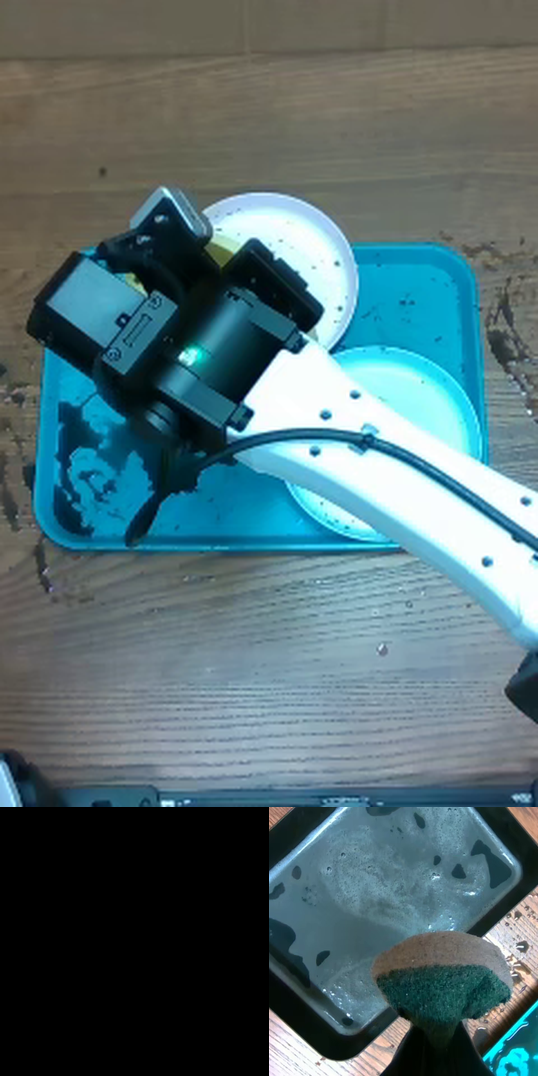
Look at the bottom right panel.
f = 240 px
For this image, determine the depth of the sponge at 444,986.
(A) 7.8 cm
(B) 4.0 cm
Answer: (A)
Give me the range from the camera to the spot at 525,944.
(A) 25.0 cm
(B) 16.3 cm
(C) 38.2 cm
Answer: (A)
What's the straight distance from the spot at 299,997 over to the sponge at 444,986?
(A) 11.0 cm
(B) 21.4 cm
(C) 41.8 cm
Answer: (B)
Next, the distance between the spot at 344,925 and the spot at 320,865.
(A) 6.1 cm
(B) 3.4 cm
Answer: (A)
